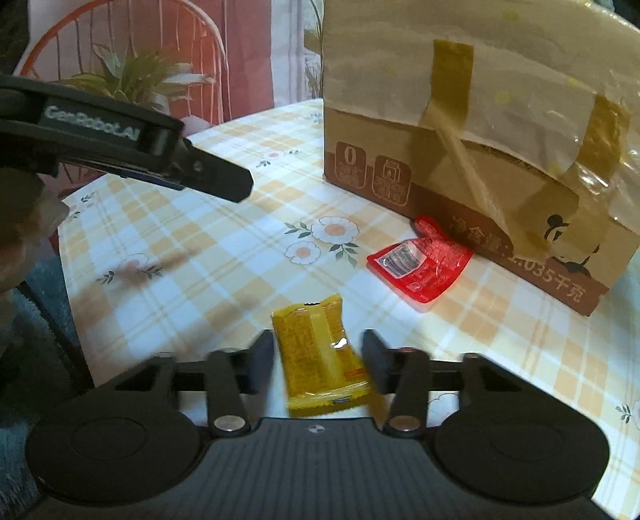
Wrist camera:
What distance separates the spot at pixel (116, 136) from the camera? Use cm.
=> 7.0 centimetres
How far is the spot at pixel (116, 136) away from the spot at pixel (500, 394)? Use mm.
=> 129 millimetres
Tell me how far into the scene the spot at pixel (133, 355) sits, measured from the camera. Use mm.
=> 159 millimetres
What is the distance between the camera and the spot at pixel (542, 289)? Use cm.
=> 18.9 centimetres
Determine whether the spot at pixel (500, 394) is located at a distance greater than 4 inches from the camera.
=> nope
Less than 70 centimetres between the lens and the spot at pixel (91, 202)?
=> yep
